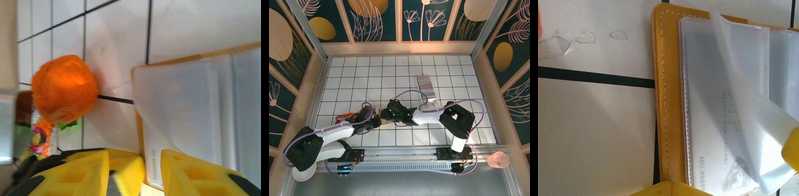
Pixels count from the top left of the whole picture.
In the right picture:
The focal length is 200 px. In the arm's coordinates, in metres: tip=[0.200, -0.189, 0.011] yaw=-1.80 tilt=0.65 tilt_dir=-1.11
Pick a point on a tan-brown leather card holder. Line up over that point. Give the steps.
Tan-brown leather card holder: pixel (666, 99)
Where the gripper would land: (665, 188)
Offset right in the image ≈ -0.004 m
Offset up in the image ≈ 0.044 m
Image right, in the arm's axes = (cos(yaw), sin(yaw)) = (cos(-1.80), sin(-1.80)) = (-0.227, -0.974)
Image up, in the arm's axes = (-sin(yaw), cos(yaw)) = (0.974, -0.227)
Move = offset right × image right + offset up × image up = -0.004 × (-0.227, -0.974) + 0.044 × (0.974, -0.227) = (0.044, -0.006) m
Target = tip + move = (0.200, -0.189) + (0.044, -0.006) = (0.244, -0.195) m
Length of the move = √(0.044² + (-0.006)²) = 0.044 m
Lined up before moving (within 0.02 m)? 0.044 ≥ 0.02, so no
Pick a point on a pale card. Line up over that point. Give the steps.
Pale card: pixel (718, 144)
Where the gripper would land: (665, 188)
Offset right in the image ≈ 0.025 m
Offset up in the image ≈ 0.022 m
Image right, in the arm's axes = (cos(yaw), sin(yaw)) = (cos(-1.80), sin(-1.80)) = (-0.227, -0.974)
Image up, in the arm's axes = (-sin(yaw), cos(yaw)) = (0.974, -0.227)
Move = offset right × image right + offset up × image up = 0.025 × (-0.227, -0.974) + 0.022 × (0.974, -0.227) = (0.016, -0.029) m
Target = tip + move = (0.200, -0.189) + (0.016, -0.029) = (0.216, -0.218) m
Length of the move = √(0.016² + (-0.029)²) = 0.033 m
Lined up before moving (within 0.02 m)? 0.033 ≥ 0.02, so no
